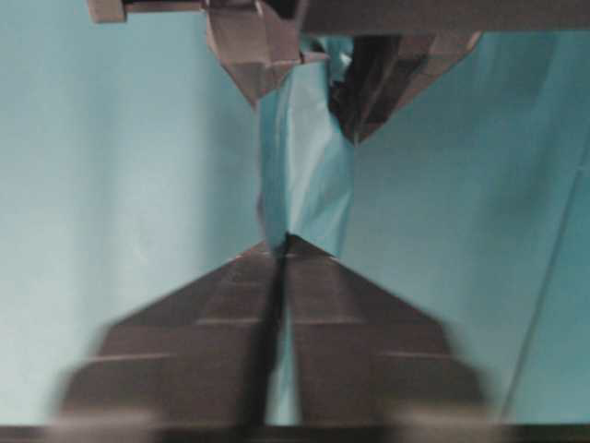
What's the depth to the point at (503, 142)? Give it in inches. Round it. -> About 11 inches.
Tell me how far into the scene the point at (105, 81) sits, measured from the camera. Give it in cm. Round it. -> About 27 centimeters.
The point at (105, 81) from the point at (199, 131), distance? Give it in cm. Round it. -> About 5 centimeters.
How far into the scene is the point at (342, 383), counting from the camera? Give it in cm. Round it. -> About 8 centimeters.
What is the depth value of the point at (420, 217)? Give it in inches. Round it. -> About 12 inches.
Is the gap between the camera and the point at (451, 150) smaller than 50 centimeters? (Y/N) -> Y.
